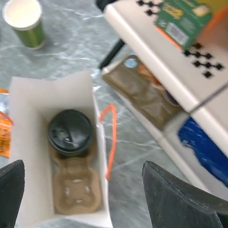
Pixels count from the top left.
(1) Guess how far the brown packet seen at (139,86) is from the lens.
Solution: 531 mm
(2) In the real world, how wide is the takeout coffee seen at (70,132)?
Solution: 86 mm
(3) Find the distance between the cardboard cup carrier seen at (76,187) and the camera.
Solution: 524 mm
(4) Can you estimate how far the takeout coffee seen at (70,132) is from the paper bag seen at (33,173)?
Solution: 110 mm
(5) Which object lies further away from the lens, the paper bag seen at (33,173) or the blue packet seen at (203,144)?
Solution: the blue packet
